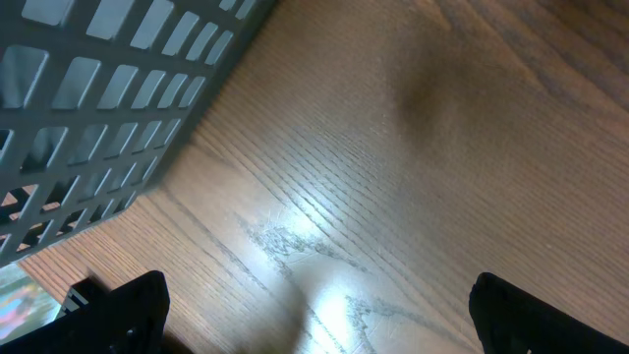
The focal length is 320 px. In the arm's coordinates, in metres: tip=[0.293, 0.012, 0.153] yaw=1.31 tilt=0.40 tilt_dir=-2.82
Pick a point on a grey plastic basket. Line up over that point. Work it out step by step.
Grey plastic basket: pixel (116, 65)
Where the gripper would land: (363, 194)
Error right in the picture ~ -0.103 m
Error up in the picture ~ 0.078 m
Picture right, in the arm's axes = (cos(yaw), sin(yaw)) = (cos(1.31), sin(1.31)) = (0.258, 0.966)
Picture up, in the arm's axes = (-sin(yaw), cos(yaw)) = (-0.966, 0.258)
Move = error right * picture right + error up * picture up = -0.103 * (0.258, 0.966) + 0.078 * (-0.966, 0.258) = (-0.102, -0.079) m
New position = tip + move = (0.293, 0.012) + (-0.102, -0.079) = (0.191, -0.067) m
Distance to move = sqrt((-0.102)**2 + (-0.079)**2) = 0.129 m
Lined up to begin with (within 0.02 m)? 0.129 >= 0.02, so no
